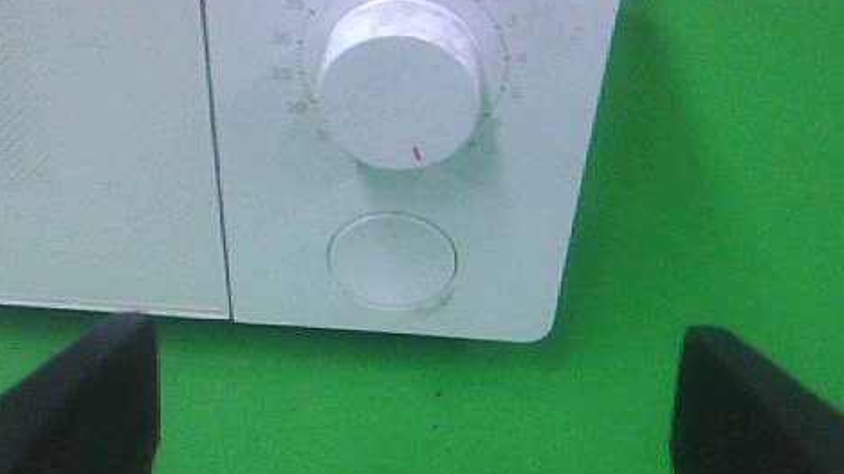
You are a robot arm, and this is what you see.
The round button at [390, 258] sits 12.3 centimeters from the gripper's fingertips.
Measured at the fingertips, my distance to the timer knob at [403, 82] is 8.6 centimeters.
